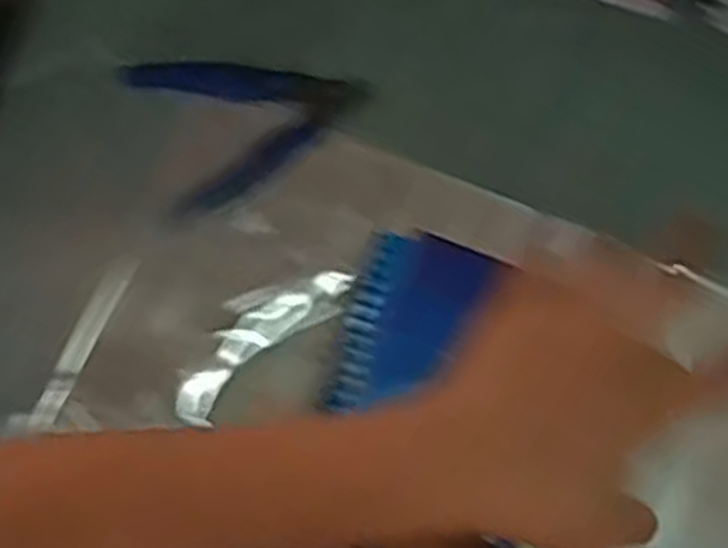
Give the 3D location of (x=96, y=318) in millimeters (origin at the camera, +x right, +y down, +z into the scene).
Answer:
(-124, 21, 455)

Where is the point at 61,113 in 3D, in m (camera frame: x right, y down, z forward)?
(-0.153, -0.081, 0.494)

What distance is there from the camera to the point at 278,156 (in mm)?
488

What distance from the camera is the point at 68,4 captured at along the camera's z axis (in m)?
0.499

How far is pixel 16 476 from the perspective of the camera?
0.304 meters

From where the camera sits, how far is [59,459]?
1.013ft

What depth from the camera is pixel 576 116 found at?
55.1 cm

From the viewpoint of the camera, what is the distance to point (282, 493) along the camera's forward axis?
332 mm

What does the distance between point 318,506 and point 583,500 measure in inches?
3.84

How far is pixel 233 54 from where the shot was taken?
0.525m

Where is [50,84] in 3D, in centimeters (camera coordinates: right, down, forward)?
(-15.9, -9.6, 49.4)

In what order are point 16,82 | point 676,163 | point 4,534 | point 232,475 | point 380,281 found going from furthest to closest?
point 676,163, point 16,82, point 380,281, point 232,475, point 4,534

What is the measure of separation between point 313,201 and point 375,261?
3.30 inches

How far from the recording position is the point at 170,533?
1.048 ft

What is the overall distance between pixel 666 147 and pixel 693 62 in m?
0.048

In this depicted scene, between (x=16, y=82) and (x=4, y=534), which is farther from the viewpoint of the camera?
(x=16, y=82)

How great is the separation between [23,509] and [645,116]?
15.51 inches

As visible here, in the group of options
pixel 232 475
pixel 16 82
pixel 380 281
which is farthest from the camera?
pixel 16 82

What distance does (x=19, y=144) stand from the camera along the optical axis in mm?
488

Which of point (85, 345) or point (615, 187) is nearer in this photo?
point (85, 345)

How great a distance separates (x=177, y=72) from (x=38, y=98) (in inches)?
2.79

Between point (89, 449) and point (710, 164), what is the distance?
388 millimetres

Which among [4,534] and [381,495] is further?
[381,495]
